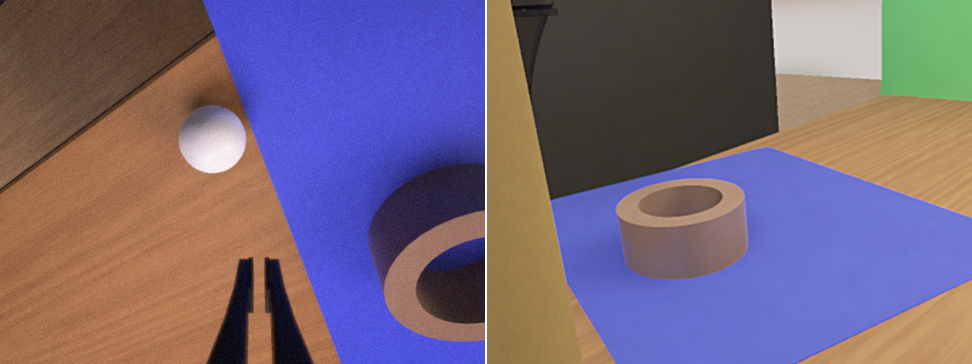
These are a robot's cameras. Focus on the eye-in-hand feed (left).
[request] Depth reading at the ball seen at x=212, y=139? Give it in m. No need to be exact.
[reply] Roughly 0.20 m
[request] Distance of the point at x=35, y=117 from camera < 2 m? Reply YES or NO.
[reply] YES
[request] Tell me the distance between the camera and the point at x=309, y=167. Give it in m. No need to be exact.
[reply] Roughly 0.24 m
[request] Can you tell how far the point at x=205, y=339 is from the camera? Give it in m. No need to be exact.
[reply] Roughly 0.35 m
[request] For the point at x=460, y=234 and the point at x=372, y=362, which is farther from the camera?
[reply] The point at x=372, y=362
[request] Depth check: is the point at x=295, y=196 in front of the point at x=154, y=51 from the camera's point of view? Reply YES or NO.
[reply] YES
[request] Quick check: how far is the ball seen at x=212, y=139 from the point at x=309, y=167? Give it in m. No need to be exact.
[reply] Roughly 0.08 m
